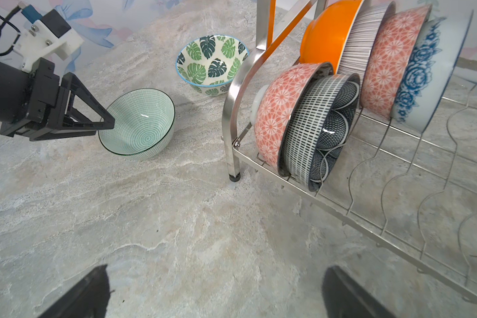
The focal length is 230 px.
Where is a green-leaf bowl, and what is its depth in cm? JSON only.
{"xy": [211, 63], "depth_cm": 43.0}
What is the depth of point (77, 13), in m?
0.51
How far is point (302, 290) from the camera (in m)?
0.25
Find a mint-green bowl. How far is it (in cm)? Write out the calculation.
Position in the image: (138, 122)
Edge pixels: (129, 156), (147, 88)
Apparent size = sqrt((147 - 129)^2 + (156 - 88)^2) = 70 px
Actual size ≈ 10.4 cm
Distance = focal length * actual size / apparent size = 230 * 10.4 / 70 = 34.2 cm
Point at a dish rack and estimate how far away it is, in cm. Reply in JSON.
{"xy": [263, 16], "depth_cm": 19.7}
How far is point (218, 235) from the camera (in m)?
0.29
